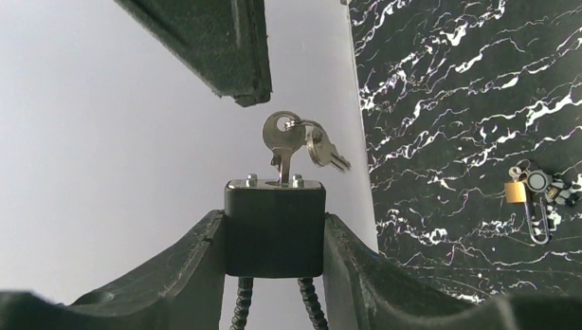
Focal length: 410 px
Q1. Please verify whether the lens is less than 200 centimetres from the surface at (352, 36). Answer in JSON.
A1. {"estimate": true}

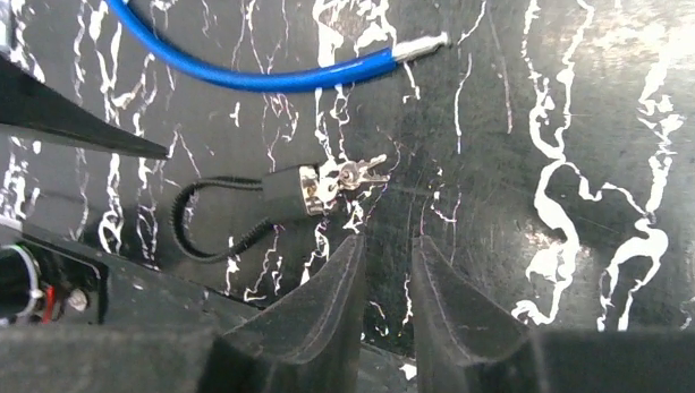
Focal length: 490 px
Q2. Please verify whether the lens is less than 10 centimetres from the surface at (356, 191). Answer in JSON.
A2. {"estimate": false}

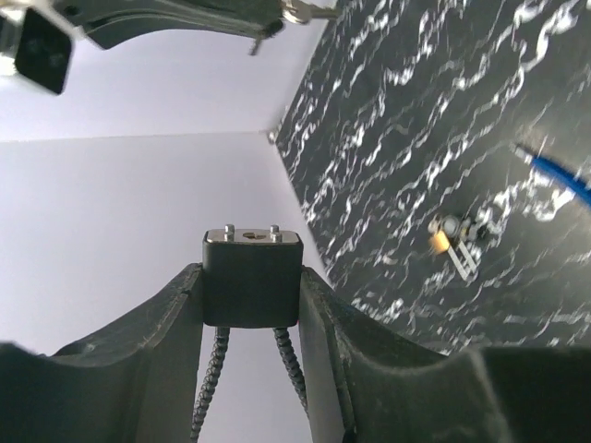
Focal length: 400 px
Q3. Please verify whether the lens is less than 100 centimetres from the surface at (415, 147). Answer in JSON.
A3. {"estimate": true}

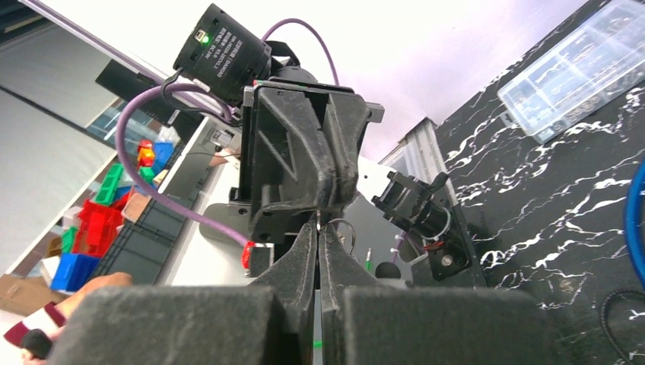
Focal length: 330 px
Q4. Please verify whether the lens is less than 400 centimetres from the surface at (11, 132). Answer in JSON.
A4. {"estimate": true}

